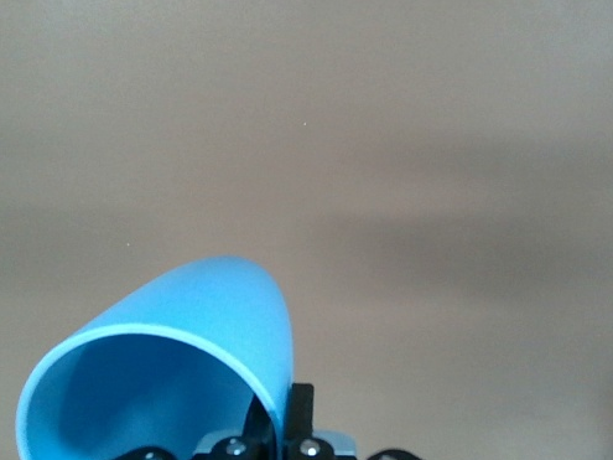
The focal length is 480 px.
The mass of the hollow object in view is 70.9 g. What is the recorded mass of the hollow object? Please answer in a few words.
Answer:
70.9 g
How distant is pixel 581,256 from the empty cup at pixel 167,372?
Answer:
407 mm.
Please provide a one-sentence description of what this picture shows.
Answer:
The picture shows a blue cup tilted on its side at the black fingers of a gripper, against a plain greyish-brown surface.
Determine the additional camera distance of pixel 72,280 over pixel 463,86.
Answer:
73 mm.
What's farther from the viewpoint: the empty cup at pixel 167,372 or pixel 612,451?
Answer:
Pixel 612,451.
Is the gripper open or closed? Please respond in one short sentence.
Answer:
The gripper is closed, with its fingers on either side of the cup's wall.
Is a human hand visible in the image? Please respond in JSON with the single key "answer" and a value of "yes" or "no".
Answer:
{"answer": "no"}
